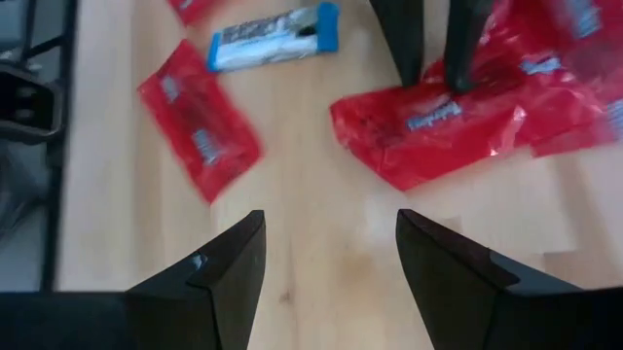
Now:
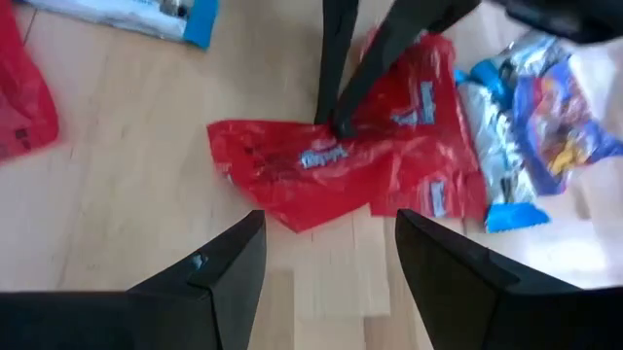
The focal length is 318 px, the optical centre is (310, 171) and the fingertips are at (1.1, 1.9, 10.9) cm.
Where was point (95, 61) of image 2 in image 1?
[267, 92]
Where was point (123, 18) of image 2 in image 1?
[274, 54]
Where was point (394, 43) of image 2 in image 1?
out of view
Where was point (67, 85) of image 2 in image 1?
[256, 116]
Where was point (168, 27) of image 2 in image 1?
[305, 46]
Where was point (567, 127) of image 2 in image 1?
out of view
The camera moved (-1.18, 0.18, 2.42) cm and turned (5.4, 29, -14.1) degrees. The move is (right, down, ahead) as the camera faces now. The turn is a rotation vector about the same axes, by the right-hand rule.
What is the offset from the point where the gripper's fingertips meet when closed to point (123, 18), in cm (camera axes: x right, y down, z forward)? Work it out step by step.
Match in image 1: (274, 54)
Lens distortion: small, but the point shifts too little to triangulate reliably
Depth by eye ≈ 14.7 cm
Right of the camera ≈ -8.8 cm
Down from the camera ≈ -7.2 cm
From the fingertips = (right, down, depth) - fingertips = (-8.8, -7.2, 14.7) - (1.1, 1.9, 10.9) = (-9.9, -9.1, 3.8) cm
Between the fingers? no
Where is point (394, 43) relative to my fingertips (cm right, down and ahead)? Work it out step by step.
Match in image 1: out of view, so can't triangulate
Depth by eye ≈ 14.6 cm
Right of the camera = (x - centre x) × depth / focal length = (394 - 310) × 14.6 / 318 = 3.9 cm
Down from the camera = (y - centre y) × depth / focal length = (43 - 171) × 14.6 / 318 = -5.9 cm
From the fingertips = (right, down, depth) - fingertips = (3.9, -5.9, 14.6) - (1.1, 1.9, 10.9) = (2.8, -7.8, 3.7) cm
Between the fingers? no
